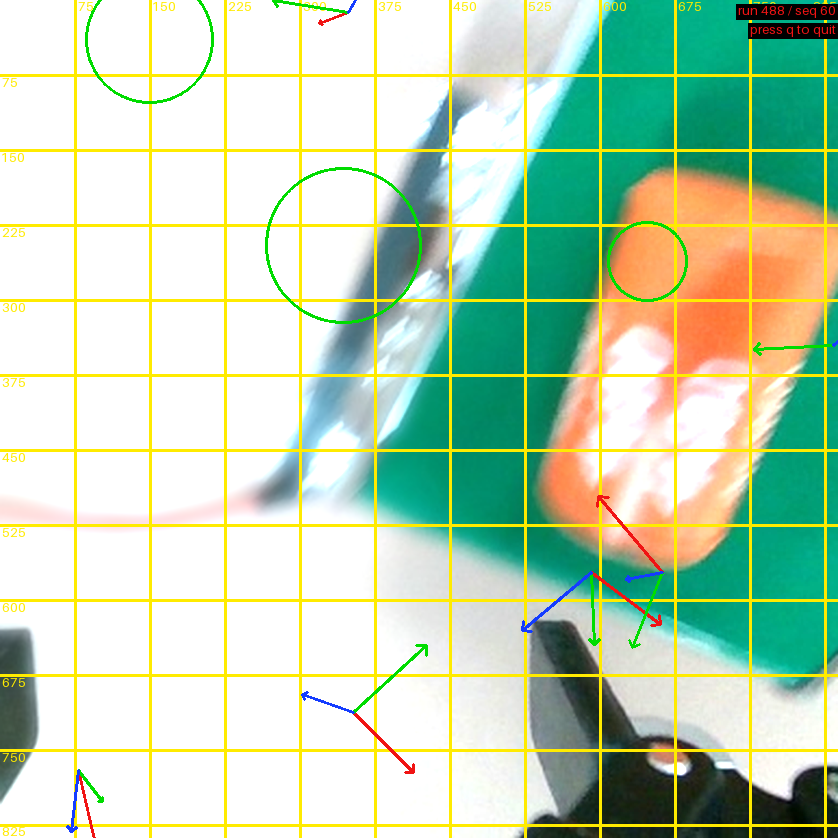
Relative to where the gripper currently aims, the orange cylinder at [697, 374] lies 3.5 inches right and 1.9 inches up.
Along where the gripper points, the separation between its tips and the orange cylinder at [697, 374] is 1.1 inches.
